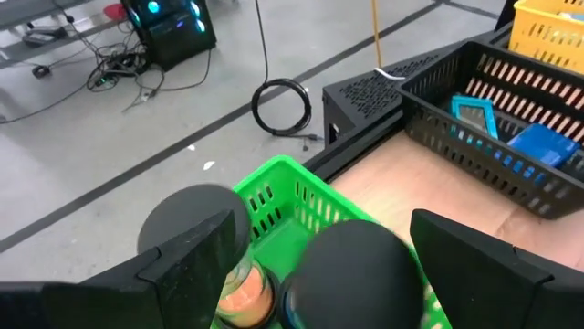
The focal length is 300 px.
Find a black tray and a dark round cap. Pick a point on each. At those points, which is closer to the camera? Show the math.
Black tray: at (534, 90), depth ≈ 25.2 cm
Dark round cap: at (358, 279), depth ≈ 8.8 cm
Depths: 8.8 < 25.2
Closer: dark round cap
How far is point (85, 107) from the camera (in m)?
1.845
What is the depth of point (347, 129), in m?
0.744
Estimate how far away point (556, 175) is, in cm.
18.1
